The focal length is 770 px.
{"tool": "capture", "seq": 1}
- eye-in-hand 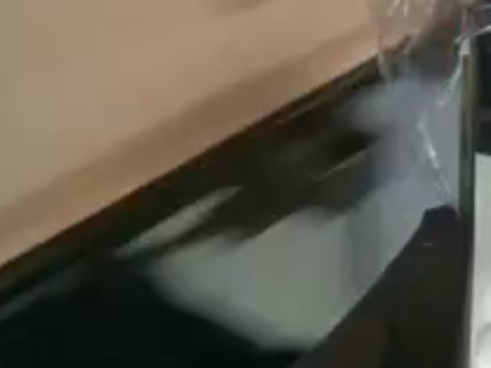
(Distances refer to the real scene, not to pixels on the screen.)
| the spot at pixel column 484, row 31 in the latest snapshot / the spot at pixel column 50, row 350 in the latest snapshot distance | 270 mm. |
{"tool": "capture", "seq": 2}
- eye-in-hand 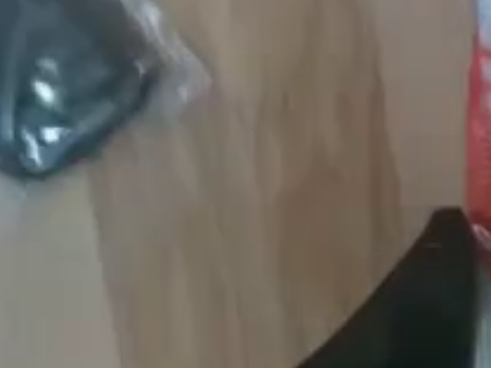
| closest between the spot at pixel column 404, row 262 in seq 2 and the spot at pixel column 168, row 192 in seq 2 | The spot at pixel column 404, row 262 in seq 2. |
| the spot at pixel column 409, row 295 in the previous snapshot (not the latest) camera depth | 76 mm. |
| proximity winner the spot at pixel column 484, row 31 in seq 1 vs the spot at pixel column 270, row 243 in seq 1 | The spot at pixel column 484, row 31 in seq 1. |
